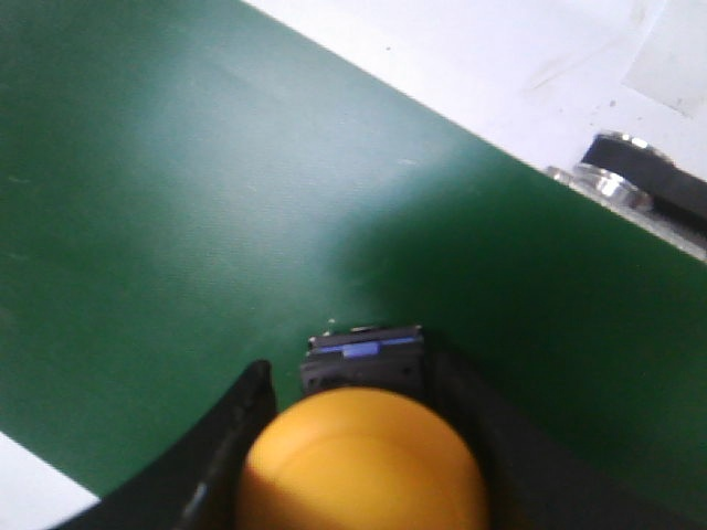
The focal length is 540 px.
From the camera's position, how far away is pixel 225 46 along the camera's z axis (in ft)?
0.505

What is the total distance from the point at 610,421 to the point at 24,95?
18.9 cm

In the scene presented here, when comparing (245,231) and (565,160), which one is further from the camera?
(565,160)

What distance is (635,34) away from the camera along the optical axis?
20.7 centimetres

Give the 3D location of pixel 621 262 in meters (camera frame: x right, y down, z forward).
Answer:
(0.071, 0.003, 0.144)

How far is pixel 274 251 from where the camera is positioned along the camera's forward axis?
6.09 inches

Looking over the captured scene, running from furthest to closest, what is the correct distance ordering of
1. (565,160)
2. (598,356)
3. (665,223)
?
(565,160)
(665,223)
(598,356)

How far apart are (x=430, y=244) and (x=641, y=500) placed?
0.301ft

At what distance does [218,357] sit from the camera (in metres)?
0.158

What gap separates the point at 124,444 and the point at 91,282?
49 mm

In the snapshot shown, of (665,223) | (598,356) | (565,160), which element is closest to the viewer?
(598,356)

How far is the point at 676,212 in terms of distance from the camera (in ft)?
0.535

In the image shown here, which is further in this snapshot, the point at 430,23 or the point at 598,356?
the point at 430,23

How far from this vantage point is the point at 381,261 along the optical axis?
151 millimetres

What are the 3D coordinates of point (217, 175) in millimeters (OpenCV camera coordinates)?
(-38, -22, 156)

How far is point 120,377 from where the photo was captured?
0.528ft

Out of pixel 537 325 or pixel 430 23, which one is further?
pixel 430 23

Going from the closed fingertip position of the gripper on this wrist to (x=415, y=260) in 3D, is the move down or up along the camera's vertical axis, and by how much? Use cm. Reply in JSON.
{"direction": "up", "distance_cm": 3.0}

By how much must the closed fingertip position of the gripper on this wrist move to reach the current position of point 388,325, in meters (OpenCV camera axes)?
(0.008, -0.012, 0.035)

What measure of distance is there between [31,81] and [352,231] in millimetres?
104

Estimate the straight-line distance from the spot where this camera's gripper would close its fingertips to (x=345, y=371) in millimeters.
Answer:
7

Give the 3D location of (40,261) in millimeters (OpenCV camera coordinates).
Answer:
(-92, 3, 162)

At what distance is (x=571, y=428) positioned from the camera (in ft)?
0.484

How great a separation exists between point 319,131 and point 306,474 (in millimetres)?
97

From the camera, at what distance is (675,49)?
20.6 cm

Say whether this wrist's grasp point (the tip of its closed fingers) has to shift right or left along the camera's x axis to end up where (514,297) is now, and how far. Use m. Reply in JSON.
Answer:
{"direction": "right", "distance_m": 0.041}

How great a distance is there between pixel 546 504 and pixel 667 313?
10.1 cm
